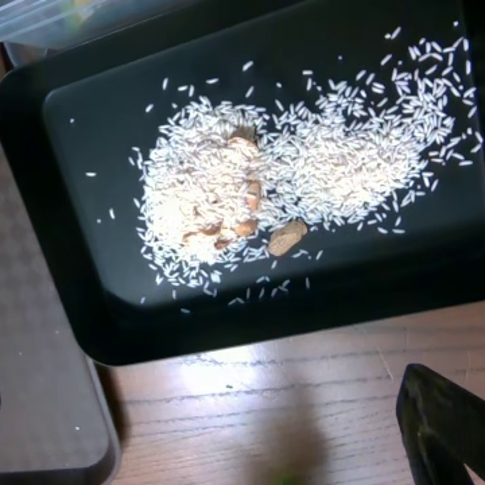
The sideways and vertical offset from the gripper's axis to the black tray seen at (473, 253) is 0.167 m to the right and 0.044 m down.
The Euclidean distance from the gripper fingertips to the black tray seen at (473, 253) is 0.237 m.
